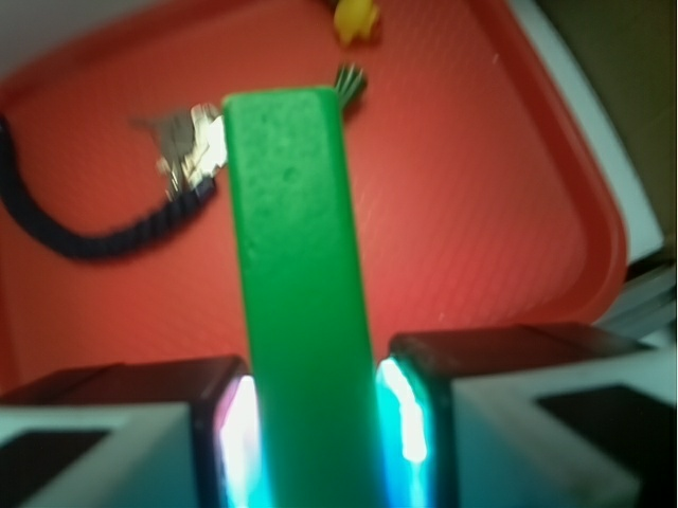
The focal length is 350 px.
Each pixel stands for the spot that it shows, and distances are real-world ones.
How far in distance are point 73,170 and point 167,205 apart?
0.08 m

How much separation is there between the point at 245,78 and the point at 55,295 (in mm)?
193

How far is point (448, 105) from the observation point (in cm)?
22.3

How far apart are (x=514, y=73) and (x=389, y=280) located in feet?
0.53

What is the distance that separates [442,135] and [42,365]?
29.8cm

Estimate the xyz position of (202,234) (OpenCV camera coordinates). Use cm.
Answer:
(-7.5, -1.6, 22.0)

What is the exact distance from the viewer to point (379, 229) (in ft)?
0.70

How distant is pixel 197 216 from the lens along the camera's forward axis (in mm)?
222

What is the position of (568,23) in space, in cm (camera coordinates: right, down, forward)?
(16.8, -16.1, 21.5)

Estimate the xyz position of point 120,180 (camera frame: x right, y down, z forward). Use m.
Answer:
(-0.135, -0.053, 0.229)

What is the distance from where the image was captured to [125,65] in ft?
0.79

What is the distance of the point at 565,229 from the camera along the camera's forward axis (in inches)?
8.17

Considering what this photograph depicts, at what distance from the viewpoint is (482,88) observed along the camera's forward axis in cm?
22.4

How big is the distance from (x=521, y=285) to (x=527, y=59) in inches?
5.61

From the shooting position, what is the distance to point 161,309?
0.21 meters

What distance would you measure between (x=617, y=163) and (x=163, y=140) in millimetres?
300

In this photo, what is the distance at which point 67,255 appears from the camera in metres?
0.22

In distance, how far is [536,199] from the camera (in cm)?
21.1
